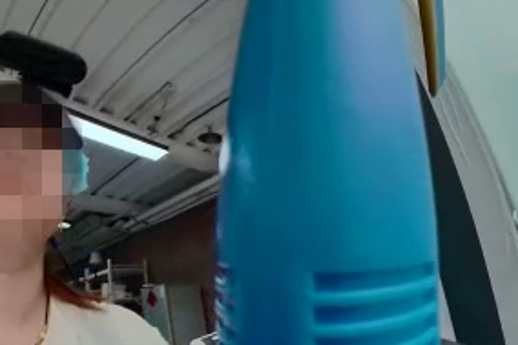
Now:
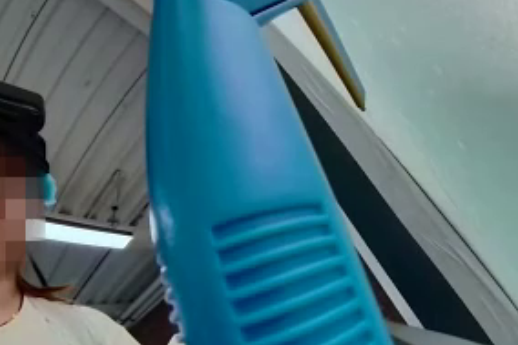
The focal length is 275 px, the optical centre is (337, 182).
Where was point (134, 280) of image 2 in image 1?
[159, 186]
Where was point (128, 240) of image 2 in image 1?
[163, 153]
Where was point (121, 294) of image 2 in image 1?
[142, 196]
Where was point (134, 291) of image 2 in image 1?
[157, 195]
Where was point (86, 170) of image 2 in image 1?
[136, 77]
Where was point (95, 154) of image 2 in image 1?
[150, 62]
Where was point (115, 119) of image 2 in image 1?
[179, 32]
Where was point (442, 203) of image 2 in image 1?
out of view
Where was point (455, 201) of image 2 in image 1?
out of view
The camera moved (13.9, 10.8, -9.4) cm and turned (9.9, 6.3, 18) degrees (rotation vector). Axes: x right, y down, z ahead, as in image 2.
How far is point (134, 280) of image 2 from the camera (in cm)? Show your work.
Same point in image 1: (159, 186)
Lens distortion: too large to triangulate
Depth ≈ 304.1 cm
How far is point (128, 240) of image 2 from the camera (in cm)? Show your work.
Same point in image 1: (163, 153)
Lens distortion: too large to triangulate
Depth ≈ 198.2 cm
